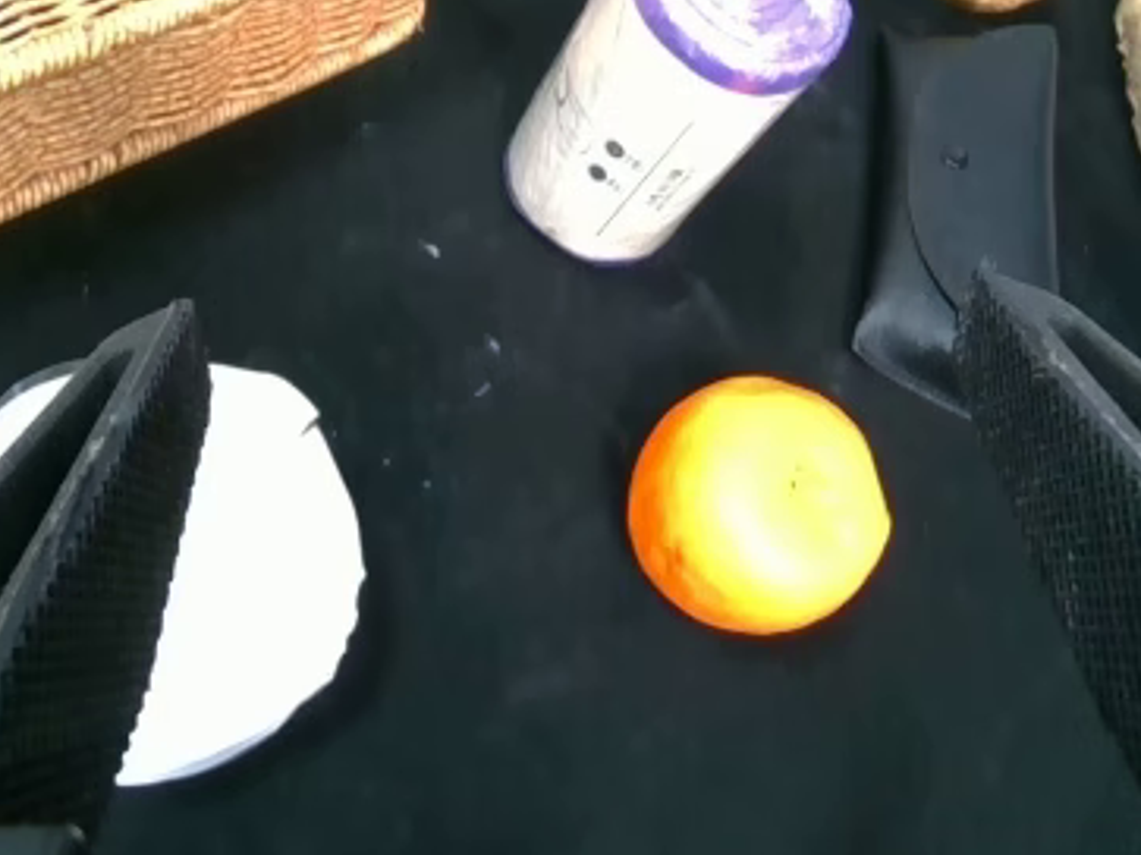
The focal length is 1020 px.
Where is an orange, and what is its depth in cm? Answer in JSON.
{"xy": [759, 501], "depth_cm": 27.9}
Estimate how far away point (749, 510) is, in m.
0.279
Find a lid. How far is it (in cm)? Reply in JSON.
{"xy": [253, 576], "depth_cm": 24.8}
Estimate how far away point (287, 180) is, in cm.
32.4
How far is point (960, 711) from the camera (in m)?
0.326
